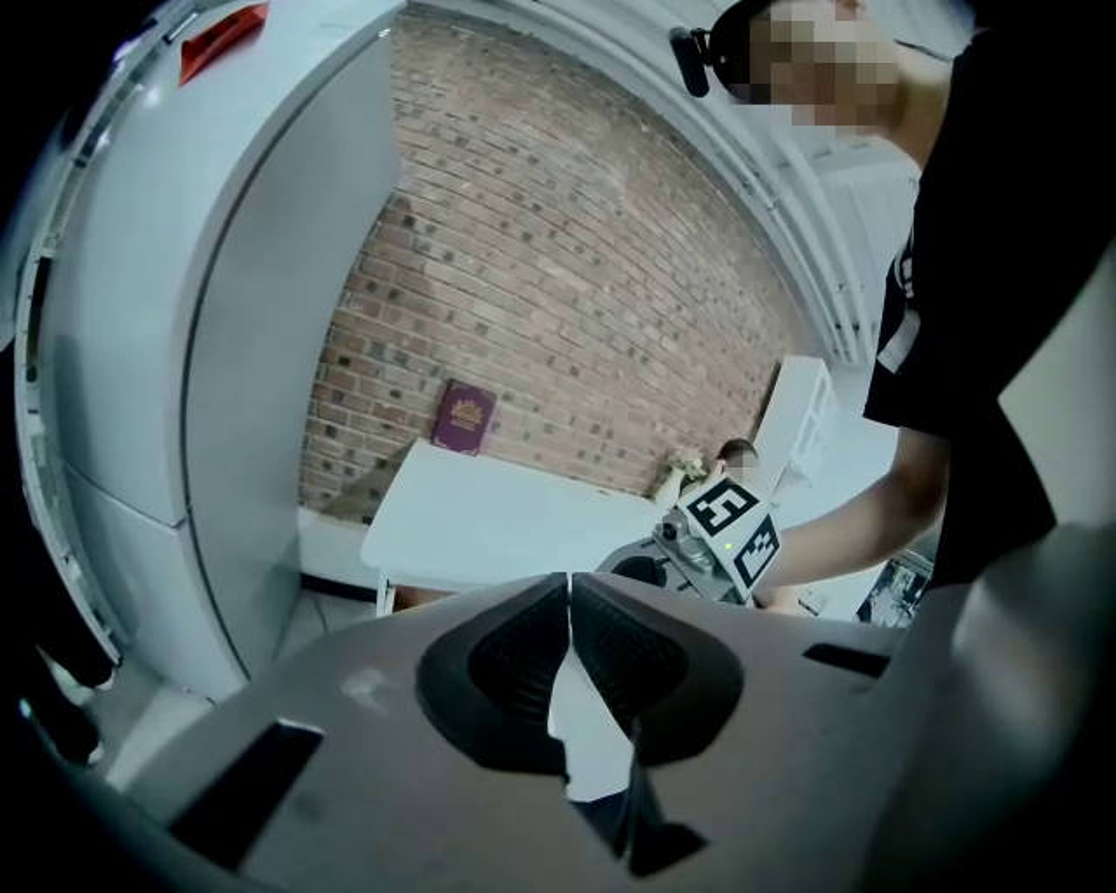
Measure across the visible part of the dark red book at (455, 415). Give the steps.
Actual size: about 16.5 cm
Edge pixels: (437, 409), (487, 426)
Apparent size = sqrt((487 - 437)^2 + (426 - 409)^2) = 53 px
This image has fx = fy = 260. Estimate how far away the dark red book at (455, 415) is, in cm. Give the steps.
Distance = focal length * actual size / apparent size = 260 * 16.5 / 53 = 80.9 cm
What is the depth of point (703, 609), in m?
0.062
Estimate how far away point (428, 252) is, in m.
0.642
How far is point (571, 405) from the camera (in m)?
0.987
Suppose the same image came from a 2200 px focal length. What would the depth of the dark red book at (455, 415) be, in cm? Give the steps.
Distance = focal length * actual size / apparent size = 2200 * 16.5 / 53 = 684.9 cm
